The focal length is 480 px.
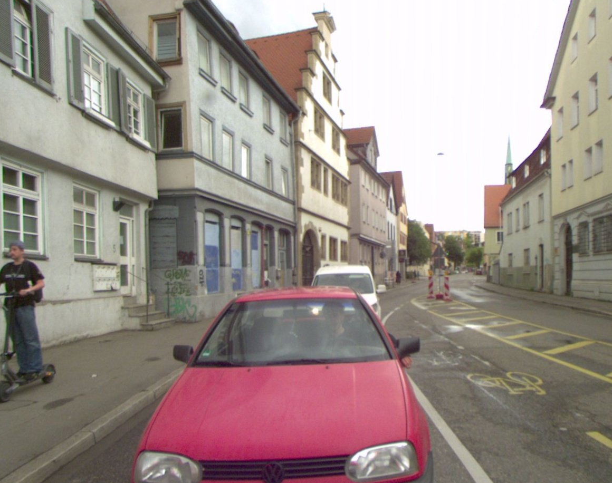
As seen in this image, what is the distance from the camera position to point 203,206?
15.0 meters

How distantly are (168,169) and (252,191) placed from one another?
474 centimetres

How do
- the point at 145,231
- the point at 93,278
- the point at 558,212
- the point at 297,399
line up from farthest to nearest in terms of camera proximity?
the point at 558,212 → the point at 145,231 → the point at 93,278 → the point at 297,399

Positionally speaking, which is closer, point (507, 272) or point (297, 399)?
point (297, 399)

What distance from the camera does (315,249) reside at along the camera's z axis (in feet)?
90.4

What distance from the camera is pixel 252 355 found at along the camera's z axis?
4.84 metres

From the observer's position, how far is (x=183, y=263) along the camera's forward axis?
575 inches

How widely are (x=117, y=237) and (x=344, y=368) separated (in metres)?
9.92

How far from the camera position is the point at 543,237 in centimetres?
2855

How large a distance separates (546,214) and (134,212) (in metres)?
23.6

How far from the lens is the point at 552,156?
26.4 m

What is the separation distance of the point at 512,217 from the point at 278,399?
1524 inches

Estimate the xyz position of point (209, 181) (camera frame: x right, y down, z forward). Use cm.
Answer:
(-294, -181, 1552)

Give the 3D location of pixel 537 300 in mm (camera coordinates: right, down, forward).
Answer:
(11268, 2866, 22192)

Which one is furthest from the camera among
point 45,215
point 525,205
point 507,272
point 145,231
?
point 507,272

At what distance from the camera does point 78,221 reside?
36.6 feet

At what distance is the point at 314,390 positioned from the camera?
3.04 metres

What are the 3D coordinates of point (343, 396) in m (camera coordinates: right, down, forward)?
(0.24, 0.97, 2.92)

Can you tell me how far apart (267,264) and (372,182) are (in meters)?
22.7

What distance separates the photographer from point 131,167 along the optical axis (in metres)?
12.8

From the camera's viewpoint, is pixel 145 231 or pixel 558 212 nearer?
pixel 145 231

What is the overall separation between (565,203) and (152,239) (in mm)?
20573

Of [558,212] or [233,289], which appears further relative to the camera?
[558,212]
